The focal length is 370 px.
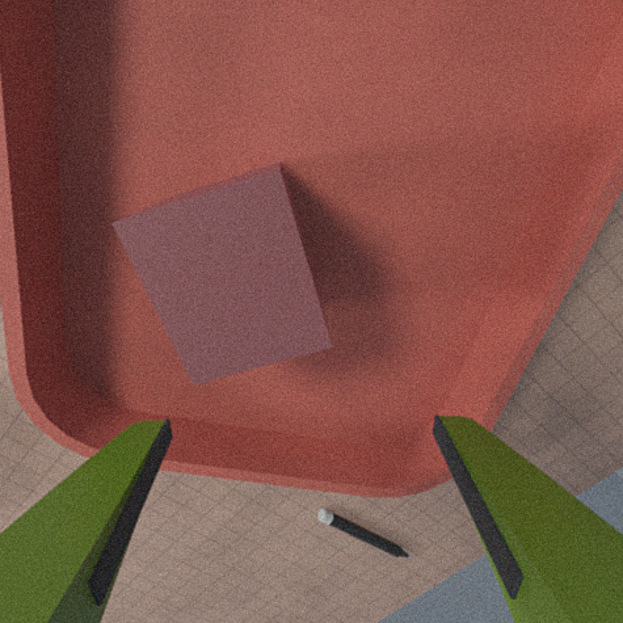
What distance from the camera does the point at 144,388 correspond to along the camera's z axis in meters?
0.215

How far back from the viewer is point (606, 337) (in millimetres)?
225

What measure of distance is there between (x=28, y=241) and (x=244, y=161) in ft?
0.323

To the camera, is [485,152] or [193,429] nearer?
[485,152]

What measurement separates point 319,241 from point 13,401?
20.5 cm

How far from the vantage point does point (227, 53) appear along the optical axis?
0.499 ft

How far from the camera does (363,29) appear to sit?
152 millimetres

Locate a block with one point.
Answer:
(230,274)

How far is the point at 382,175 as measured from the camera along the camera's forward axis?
0.176 metres

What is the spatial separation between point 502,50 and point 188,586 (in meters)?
0.404

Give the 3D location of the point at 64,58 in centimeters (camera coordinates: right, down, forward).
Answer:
(-10.1, -10.4, 14.9)

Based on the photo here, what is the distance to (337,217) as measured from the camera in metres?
0.183

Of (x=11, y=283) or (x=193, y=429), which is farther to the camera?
(x=193, y=429)

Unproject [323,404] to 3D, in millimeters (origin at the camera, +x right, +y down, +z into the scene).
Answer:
(7, 57, 228)

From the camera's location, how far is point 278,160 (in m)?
0.170

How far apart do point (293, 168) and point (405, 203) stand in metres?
0.057

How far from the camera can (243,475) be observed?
0.202 meters

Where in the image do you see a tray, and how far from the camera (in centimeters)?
[386, 143], 17.1 centimeters

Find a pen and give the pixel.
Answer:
[361, 533]

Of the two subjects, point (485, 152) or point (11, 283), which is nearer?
point (11, 283)
